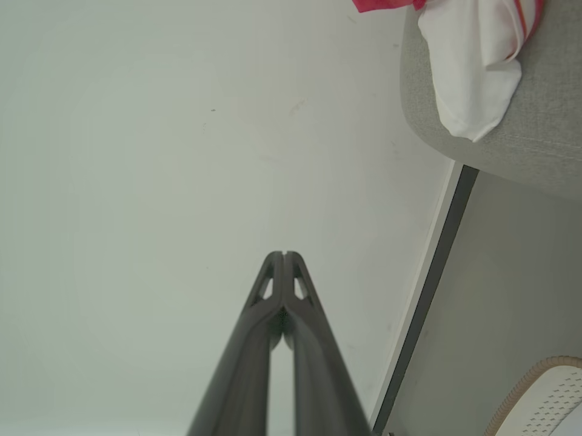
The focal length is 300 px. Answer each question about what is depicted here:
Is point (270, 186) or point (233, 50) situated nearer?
point (233, 50)

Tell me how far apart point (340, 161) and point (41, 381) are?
3.414ft

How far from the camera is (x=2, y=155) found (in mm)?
585

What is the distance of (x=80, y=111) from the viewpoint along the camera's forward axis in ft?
1.89

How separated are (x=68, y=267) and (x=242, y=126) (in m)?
0.53

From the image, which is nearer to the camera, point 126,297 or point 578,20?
point 578,20

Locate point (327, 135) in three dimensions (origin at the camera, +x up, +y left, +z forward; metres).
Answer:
(0.173, -0.075, 0.635)

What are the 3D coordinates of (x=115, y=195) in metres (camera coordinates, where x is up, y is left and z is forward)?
(0.050, 0.383, 0.638)

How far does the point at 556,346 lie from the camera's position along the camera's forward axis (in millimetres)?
466

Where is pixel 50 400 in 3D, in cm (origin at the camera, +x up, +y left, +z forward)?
(-55.7, 73.7, 81.9)

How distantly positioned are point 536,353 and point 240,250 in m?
0.62

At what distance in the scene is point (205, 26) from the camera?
551 mm

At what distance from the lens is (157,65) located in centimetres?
56.4

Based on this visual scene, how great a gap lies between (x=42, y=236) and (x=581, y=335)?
1.05 m

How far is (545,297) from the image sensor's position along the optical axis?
498mm

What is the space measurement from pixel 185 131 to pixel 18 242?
476 mm

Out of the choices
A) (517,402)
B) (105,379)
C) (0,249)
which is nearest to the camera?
(517,402)

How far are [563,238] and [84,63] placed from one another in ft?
2.95

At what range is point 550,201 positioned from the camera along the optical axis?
51.0cm

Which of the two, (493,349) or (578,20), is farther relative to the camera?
(493,349)

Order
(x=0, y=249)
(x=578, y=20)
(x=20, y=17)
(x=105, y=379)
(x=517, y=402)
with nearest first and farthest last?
1. (x=578, y=20)
2. (x=517, y=402)
3. (x=20, y=17)
4. (x=0, y=249)
5. (x=105, y=379)

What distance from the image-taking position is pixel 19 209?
0.62 m

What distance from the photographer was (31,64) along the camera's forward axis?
0.54 metres
